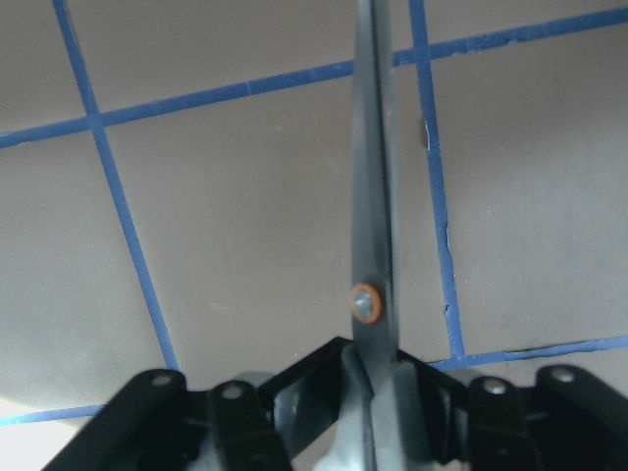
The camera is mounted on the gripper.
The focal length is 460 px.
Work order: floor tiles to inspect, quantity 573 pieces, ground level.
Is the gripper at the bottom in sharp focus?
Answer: No, it's blurry
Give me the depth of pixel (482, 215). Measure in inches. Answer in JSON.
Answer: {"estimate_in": 13.2}
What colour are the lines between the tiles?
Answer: Blue
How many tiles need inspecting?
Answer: The work order lists 573 pieces to inspect.
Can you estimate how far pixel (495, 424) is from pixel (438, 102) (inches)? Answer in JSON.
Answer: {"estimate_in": 10.3}
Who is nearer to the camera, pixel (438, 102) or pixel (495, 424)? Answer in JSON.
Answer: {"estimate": "pixel (495, 424)"}
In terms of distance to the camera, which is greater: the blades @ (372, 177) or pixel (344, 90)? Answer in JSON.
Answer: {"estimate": "pixel (344, 90)"}
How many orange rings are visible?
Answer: One
